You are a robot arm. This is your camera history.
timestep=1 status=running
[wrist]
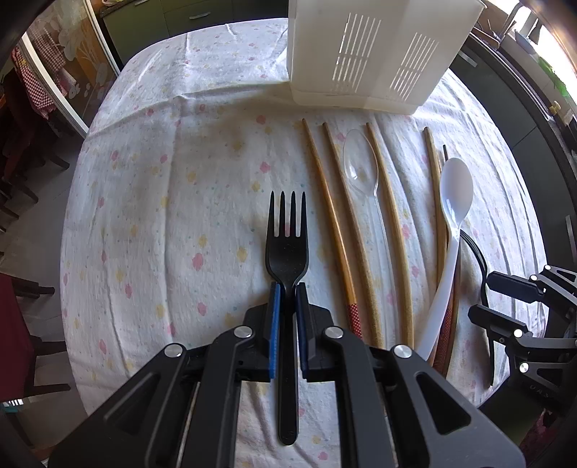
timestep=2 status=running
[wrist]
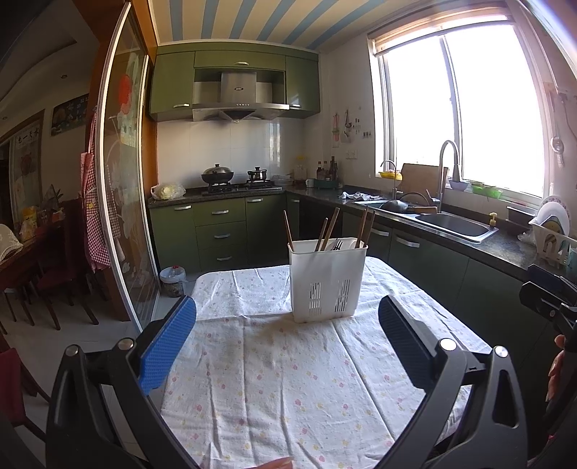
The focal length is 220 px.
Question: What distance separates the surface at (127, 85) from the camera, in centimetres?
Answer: approx. 93.6 centimetres

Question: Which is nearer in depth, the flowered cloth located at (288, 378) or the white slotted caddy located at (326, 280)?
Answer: the flowered cloth

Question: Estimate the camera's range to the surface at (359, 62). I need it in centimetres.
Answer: approx. 150.2 centimetres

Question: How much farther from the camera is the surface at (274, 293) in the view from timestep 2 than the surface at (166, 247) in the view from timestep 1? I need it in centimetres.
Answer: 40.7 centimetres

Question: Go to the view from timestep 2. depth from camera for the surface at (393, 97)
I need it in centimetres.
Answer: approx. 143.8 centimetres

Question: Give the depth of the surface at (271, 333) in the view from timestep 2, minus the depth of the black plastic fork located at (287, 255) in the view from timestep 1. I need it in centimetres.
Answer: 27.2 centimetres

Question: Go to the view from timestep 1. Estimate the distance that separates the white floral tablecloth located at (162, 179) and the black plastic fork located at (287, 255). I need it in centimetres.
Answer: approx. 11.1 centimetres

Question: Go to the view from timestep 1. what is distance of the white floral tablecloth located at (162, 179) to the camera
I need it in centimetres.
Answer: approx. 14.7 centimetres

